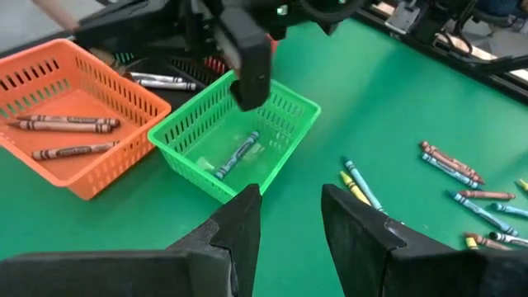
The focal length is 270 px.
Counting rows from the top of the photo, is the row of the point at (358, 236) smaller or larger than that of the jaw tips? Larger.
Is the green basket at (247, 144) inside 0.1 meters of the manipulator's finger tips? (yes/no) No.
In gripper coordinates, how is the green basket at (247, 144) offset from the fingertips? Left by 0.032 meters, down by 0.045 meters and forward by 0.198 meters.
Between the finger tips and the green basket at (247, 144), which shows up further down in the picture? The finger tips.
